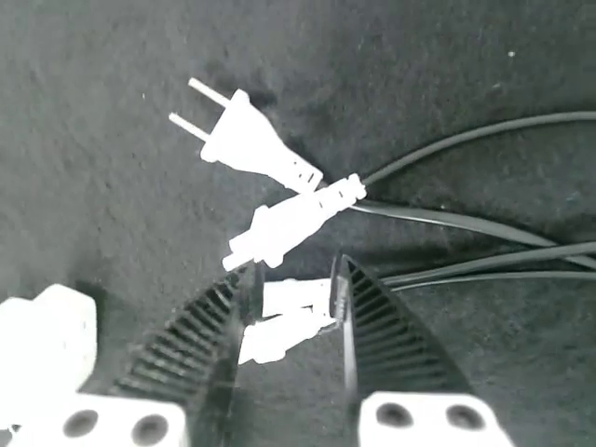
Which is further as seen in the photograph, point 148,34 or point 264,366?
point 264,366

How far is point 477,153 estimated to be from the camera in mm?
128

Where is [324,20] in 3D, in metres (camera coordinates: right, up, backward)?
(0.010, 0.060, -0.129)

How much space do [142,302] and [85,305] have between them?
0.022m

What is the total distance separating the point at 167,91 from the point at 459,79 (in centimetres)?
9.7

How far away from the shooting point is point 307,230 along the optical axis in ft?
0.453

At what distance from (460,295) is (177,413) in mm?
103

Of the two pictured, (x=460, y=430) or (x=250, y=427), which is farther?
(x=250, y=427)

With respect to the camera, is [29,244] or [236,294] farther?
[29,244]

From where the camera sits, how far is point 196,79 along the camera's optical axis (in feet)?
0.476

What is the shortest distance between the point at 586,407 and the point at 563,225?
0.067m

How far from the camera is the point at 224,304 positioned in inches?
4.36

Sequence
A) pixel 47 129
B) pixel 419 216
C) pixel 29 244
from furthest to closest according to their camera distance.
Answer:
pixel 29 244, pixel 47 129, pixel 419 216

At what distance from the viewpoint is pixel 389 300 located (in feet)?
0.366

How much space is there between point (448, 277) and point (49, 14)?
0.169 meters

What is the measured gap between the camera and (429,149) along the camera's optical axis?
131mm

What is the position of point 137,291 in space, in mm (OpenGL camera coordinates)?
(-67, -32, -182)

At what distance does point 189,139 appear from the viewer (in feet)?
0.502

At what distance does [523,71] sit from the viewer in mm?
119

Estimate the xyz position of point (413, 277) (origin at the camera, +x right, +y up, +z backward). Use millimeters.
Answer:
(41, -20, -146)

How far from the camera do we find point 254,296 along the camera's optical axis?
0.410ft

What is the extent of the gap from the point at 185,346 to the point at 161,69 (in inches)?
3.88

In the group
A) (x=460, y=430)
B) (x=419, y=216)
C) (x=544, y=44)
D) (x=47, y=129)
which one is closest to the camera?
(x=460, y=430)
